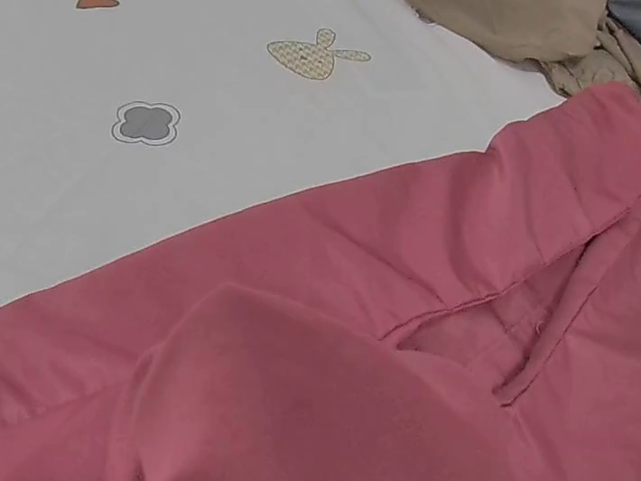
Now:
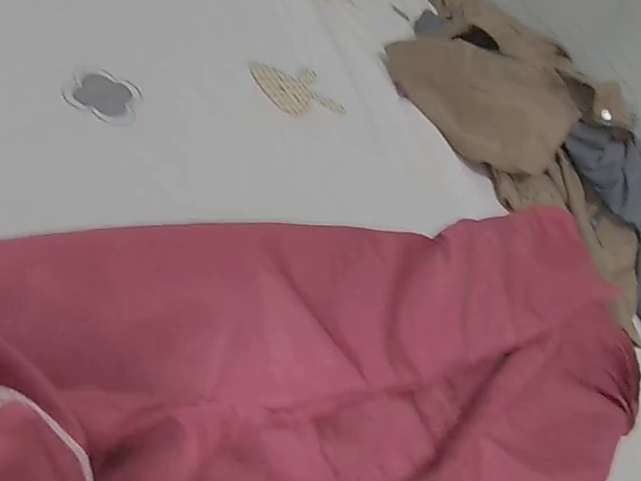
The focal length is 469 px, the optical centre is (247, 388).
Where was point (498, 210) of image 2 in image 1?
[553, 102]
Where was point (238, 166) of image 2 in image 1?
[281, 144]
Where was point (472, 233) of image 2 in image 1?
[522, 134]
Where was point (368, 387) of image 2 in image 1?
[446, 308]
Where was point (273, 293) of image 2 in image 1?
[331, 249]
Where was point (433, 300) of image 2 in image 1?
[494, 212]
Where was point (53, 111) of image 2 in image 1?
[109, 151]
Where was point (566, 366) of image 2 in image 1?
out of view
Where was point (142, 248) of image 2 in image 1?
[210, 243]
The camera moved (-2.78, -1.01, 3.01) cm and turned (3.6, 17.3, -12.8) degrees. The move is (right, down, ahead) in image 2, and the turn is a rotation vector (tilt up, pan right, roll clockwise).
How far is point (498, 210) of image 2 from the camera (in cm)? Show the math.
In image 1: (553, 102)
Lens distortion: too large to triangulate
Depth by eye ~ 42.5 cm
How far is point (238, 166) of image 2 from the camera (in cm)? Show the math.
In image 1: (281, 144)
Lens distortion: too large to triangulate
Depth by eye ~ 27.2 cm
